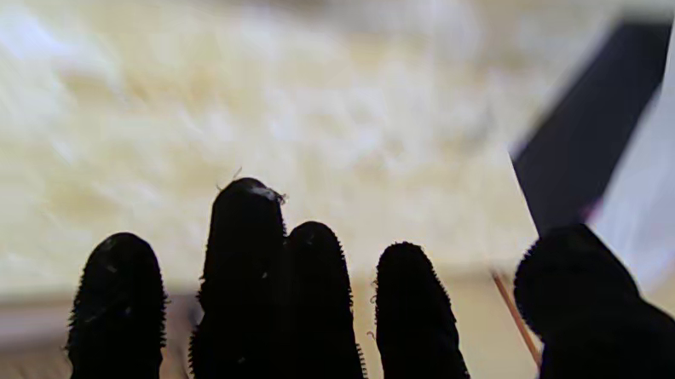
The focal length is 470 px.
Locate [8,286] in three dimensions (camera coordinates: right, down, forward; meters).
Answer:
(-0.297, 0.089, 0.428)

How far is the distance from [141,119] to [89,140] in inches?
1.46

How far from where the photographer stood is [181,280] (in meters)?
0.473

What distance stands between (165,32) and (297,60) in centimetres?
6.2

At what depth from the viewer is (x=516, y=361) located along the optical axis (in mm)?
529

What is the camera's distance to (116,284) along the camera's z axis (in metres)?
0.095

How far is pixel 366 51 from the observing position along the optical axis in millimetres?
245

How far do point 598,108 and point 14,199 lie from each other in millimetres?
367

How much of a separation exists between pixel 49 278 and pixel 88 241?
0.086 m

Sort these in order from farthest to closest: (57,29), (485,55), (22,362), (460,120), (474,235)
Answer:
(474,235) → (22,362) → (460,120) → (485,55) → (57,29)

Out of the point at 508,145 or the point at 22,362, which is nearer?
the point at 508,145

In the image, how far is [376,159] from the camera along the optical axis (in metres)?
0.332

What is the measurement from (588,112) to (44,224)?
1.226ft

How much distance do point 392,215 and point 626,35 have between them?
0.754 ft

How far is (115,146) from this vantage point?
0.931ft

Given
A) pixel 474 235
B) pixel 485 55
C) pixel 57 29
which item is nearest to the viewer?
pixel 57 29

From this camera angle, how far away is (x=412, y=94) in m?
0.276

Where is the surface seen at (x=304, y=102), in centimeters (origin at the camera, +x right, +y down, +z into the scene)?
(-1.8, -4.9, 27.2)

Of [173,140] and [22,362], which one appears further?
[22,362]

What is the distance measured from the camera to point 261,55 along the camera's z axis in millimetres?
239

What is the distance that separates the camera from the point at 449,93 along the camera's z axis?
11.03 inches

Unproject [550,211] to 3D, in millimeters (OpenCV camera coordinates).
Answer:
(139, 14, 297)

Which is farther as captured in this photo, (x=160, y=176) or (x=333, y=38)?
(x=160, y=176)
